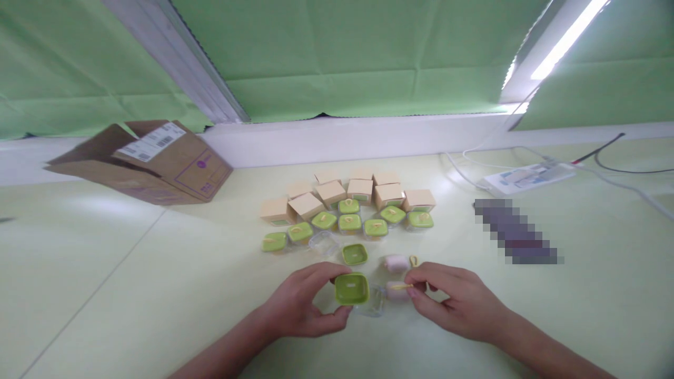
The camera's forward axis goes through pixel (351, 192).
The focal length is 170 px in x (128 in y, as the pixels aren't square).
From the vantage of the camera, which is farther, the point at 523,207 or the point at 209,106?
the point at 209,106

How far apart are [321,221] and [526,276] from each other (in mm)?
384

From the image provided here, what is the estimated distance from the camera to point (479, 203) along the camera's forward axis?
39.3 centimetres

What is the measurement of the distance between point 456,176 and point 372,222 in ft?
1.066

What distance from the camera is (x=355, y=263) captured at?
12.39 inches

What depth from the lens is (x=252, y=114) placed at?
0.507m

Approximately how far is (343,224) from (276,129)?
367mm

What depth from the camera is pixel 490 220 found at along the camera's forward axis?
373mm

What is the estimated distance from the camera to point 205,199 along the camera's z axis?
443 mm

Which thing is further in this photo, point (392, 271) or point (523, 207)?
point (523, 207)

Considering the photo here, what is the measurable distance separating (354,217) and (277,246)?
155 millimetres

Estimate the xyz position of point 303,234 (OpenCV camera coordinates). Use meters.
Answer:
(-0.090, 0.105, 0.320)

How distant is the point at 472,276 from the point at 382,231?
15.1cm

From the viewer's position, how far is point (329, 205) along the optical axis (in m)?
0.379

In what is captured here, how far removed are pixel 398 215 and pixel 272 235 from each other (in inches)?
9.60

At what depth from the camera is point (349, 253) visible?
1.065 ft

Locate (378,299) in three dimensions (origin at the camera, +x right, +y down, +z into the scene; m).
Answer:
(0.043, 0.220, 0.266)

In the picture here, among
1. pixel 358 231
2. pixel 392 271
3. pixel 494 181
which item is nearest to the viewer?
pixel 392 271

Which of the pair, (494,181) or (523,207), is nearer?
(523,207)

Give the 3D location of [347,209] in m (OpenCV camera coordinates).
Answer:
(-0.009, 0.050, 0.359)

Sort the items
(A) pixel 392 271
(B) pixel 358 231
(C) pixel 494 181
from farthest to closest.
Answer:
(C) pixel 494 181, (B) pixel 358 231, (A) pixel 392 271

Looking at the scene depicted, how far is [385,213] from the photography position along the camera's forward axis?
335 millimetres

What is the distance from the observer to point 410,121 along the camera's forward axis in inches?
17.74
